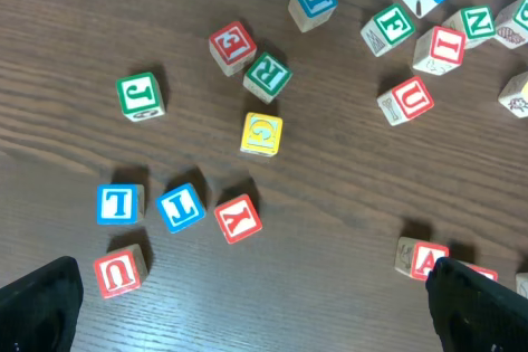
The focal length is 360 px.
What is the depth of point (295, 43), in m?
0.335
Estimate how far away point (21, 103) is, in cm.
31.1
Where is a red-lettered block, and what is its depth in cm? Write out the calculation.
Pixel: (238, 217)
Edge pixels: (230, 201), (246, 237)
Span in pixels = sqrt((246 - 230)**2 + (237 - 201)**2) = 39 px
Real span ~ 3.1 cm
Depth = focal length * real span / span in pixels = 360 * 3.1 / 39 = 28.6 cm
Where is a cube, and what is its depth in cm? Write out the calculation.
Pixel: (389, 28)
Edge pixels: (377, 15), (397, 45)
Span in pixels = sqrt((397 - 377)**2 + (45 - 15)**2) = 36 px
Real span ~ 3.1 cm
Depth = focal length * real span / span in pixels = 360 * 3.1 / 36 = 31.0 cm
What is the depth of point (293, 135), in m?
0.327
